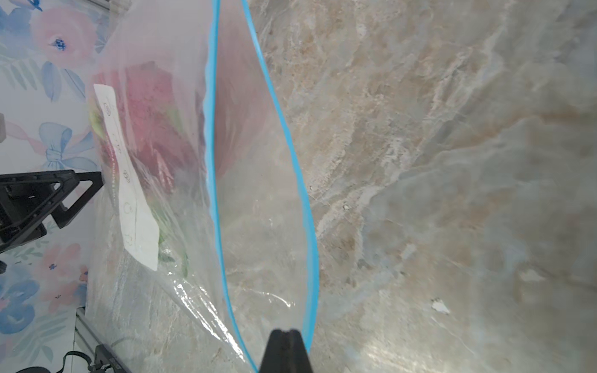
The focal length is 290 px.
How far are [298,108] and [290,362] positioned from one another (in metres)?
0.196

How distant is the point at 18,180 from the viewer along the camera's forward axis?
27.0 cm

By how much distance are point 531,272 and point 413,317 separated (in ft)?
0.204

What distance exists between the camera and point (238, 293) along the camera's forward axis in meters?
0.272

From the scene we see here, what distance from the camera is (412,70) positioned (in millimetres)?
181

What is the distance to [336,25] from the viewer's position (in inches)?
8.80

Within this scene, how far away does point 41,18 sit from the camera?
63.7cm

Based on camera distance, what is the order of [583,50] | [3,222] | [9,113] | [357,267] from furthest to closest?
[9,113]
[3,222]
[357,267]
[583,50]

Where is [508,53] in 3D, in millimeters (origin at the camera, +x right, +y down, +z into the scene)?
(107, -63, 149)

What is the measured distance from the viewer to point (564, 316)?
0.128 meters

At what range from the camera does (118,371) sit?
1.426 feet

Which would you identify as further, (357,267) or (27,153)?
(27,153)

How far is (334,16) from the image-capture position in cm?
22.5

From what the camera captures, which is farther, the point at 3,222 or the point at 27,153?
the point at 27,153

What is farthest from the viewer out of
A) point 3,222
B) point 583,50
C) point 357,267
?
point 3,222

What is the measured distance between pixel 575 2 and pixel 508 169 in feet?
0.244

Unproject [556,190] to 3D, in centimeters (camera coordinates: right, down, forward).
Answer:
(11.5, 0.2, 13.3)

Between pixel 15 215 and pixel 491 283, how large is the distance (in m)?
0.387

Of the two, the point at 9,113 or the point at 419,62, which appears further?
the point at 9,113

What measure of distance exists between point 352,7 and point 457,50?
0.088 metres

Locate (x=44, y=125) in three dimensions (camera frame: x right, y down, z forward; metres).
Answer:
(-0.583, -0.132, 0.635)

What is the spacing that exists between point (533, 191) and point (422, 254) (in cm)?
6.0

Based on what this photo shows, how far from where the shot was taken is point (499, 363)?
14.1 centimetres
